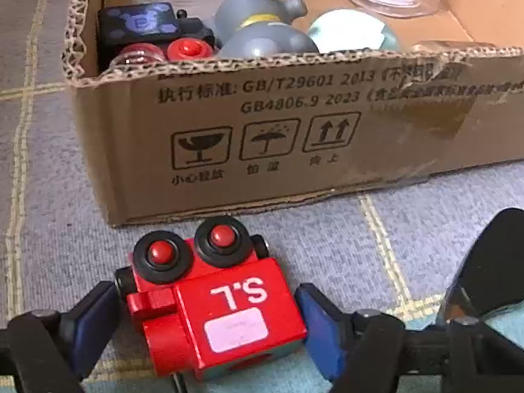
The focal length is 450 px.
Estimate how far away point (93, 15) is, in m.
0.166
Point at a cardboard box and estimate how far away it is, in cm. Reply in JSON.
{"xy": [335, 128], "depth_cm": 15.6}
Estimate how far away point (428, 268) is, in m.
0.177
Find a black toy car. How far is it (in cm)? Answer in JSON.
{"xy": [145, 25], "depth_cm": 18.9}
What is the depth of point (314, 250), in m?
0.179
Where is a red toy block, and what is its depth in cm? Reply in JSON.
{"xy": [219, 317], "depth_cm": 12.8}
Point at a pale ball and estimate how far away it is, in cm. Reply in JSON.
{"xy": [346, 32], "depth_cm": 21.1}
